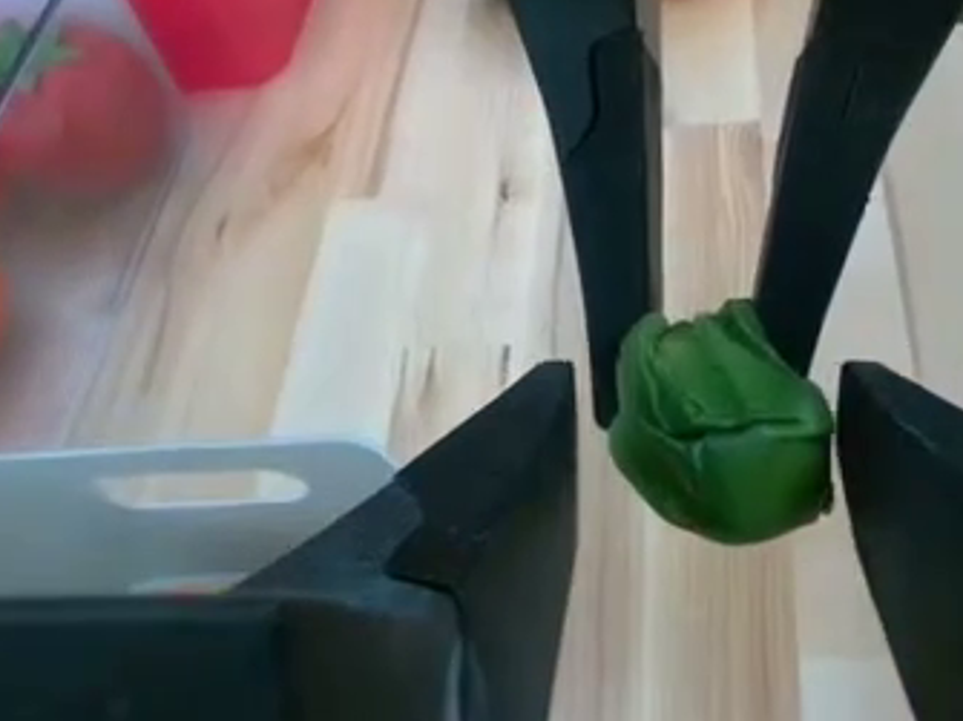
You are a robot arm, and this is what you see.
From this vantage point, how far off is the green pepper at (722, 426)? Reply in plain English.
The green pepper at (722, 426) appears at a camera distance of 10.4 centimeters.
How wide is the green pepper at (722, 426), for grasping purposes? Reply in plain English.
Width-wise, the green pepper at (722, 426) comes in at 3.0 centimeters.
